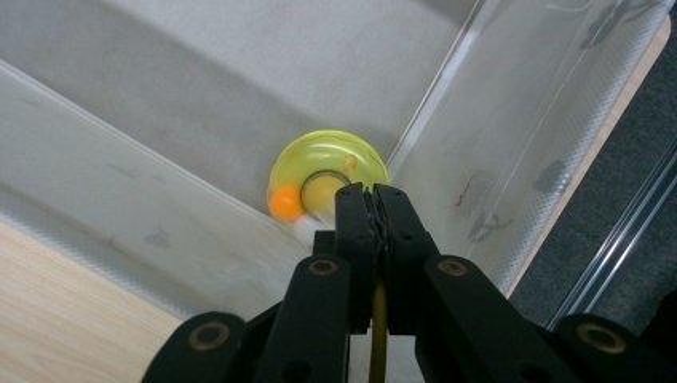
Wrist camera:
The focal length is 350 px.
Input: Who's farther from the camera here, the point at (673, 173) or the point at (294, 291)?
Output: It would be the point at (673, 173).
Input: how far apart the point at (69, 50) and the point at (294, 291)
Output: It comes to 31.7 centimeters.
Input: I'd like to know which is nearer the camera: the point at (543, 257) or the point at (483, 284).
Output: the point at (483, 284)
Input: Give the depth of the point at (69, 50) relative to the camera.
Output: 27.1 centimeters, roughly.
